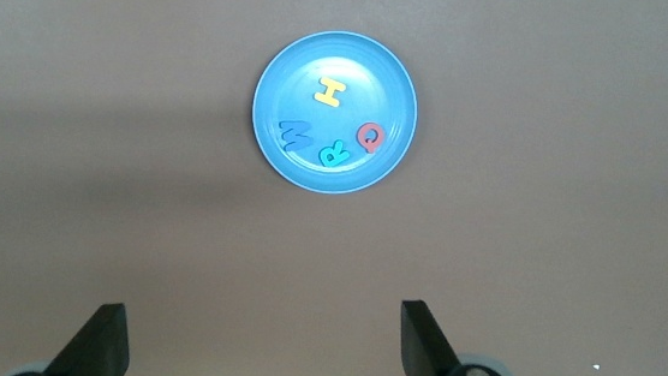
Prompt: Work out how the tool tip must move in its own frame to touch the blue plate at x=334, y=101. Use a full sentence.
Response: The hand-frame displacement from the fingertips to the blue plate is 0.063 m right, 0.058 m up and 0.419 m forward.

